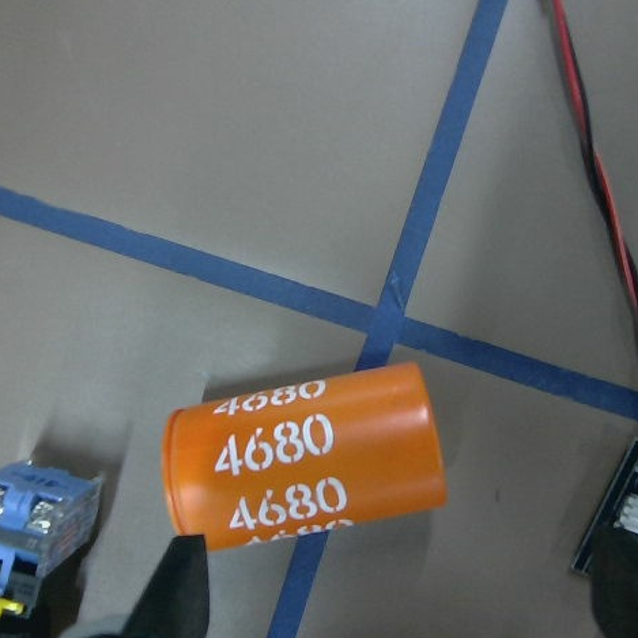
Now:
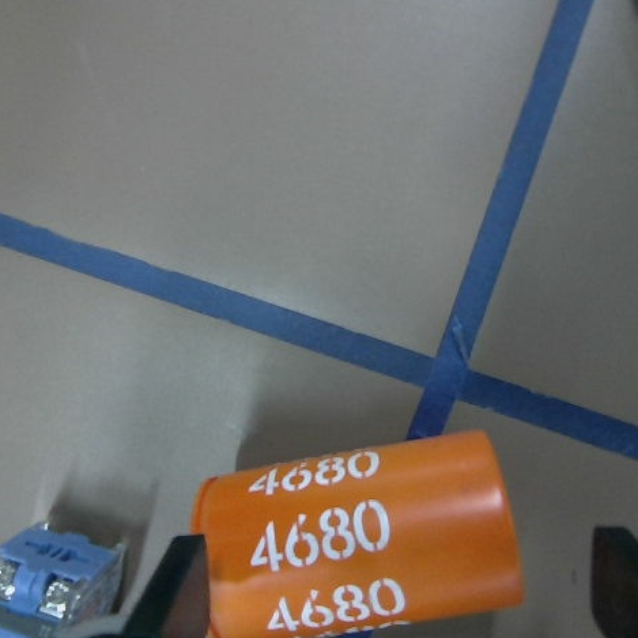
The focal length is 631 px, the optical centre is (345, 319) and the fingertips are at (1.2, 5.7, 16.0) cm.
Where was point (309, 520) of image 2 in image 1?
[265, 432]
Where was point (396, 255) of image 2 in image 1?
[342, 218]
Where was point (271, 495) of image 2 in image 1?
[233, 415]
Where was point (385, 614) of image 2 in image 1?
[330, 511]
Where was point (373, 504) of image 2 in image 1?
[319, 417]
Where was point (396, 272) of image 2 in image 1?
[342, 233]
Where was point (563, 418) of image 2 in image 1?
[486, 357]
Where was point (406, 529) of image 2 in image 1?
[347, 437]
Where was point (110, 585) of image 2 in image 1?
[89, 513]
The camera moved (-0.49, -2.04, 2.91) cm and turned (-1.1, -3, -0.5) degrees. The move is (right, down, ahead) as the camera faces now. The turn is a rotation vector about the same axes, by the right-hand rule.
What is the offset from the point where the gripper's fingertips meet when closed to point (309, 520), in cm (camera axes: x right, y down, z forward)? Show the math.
Same point in image 1: (265, 432)
Lens distortion: small
Without the rotation = (265, 432) rotated by (1.1, 3, 0.5) degrees = (298, 418)
Disparity in y = 418 − 520 = -102 px
Pixels from centre = 418 − 319 = 99 px
Depth = (focal length × move down − pixels from centre × move ahead) ÷ disparity = (631 × (-2.04) − 99 × 2.91) ÷ (-102) = (-1287.24 − 288.09) ÷ (-102) = -1575.33 ÷ (-102) = 15.4 cm
Right of the camera = (x − centre x) × depth ÷ focal length = (309 − 345) × 15.4 ÷ 631 = -0.9 cm
Down from the camera = (y − centre y) × depth ÷ focal length = (520 − 319) × 15.4 ÷ 631 = 4.9 cm
Offset = (right, down, depth) − fingertips = (-0.9, 4.9, 15.4) − (1.2, 5.7, 16.0) = (-2.1, -0.8, -0.6) cm
Would the fingertips close on that exact spot? maybe
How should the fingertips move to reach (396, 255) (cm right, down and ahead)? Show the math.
Same point in image 1: (342, 218)
Lens distortion: small
Without the rotation = (342, 218) rotated by (1.1, 3, 0.5) degrees = (376, 206)
Disparity in y = 206 − 255 = -49 px
Pixels from centre = 206 − 319 = -113 px
Depth = (focal length × move down − pixels from centre × move ahead) ÷ disparity = (631 × (-2.04) − (-113) × 2.91) ÷ (-49) = (-1287.24 − (-328.83)) ÷ (-49) = -958.41 ÷ (-49) = 19.6 cm
Right of the camera = (x − centre x) × depth ÷ focal length = (396 − 345) × 19.6 ÷ 631 = 1.6 cm
Down from the camera = (y − centre y) × depth ÷ focal length = (255 − 319) × 19.6 ÷ 631 = -2.0 cm
Offset = (right, down, depth) − fingertips = (1.6, -2.0, 19.6) − (1.2, 5.7, 16.0) = (0.4, -7.7, 3.6) cm
Would the fingertips close on that exact spot? no
